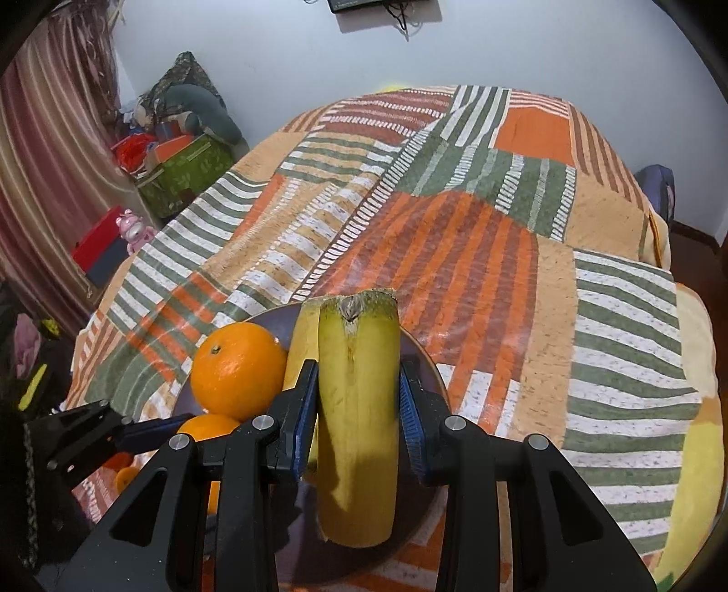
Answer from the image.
The point at (277, 267) lies at roughly 24 cm from the camera.
The point at (261, 171) lies at roughly 39 cm from the camera.
The point at (195, 126) lies at roughly 110 cm from the camera.
The point at (413, 510) lies at roughly 10 cm from the camera.
The point at (417, 99) lies at roughly 39 cm from the camera.
The point at (373, 239) lies at roughly 24 cm from the camera.
The distance between the lens and the point at (585, 204) is 22 cm.
Taking depth into account, the point at (417, 99) and the point at (195, 126) are 132 cm apart.
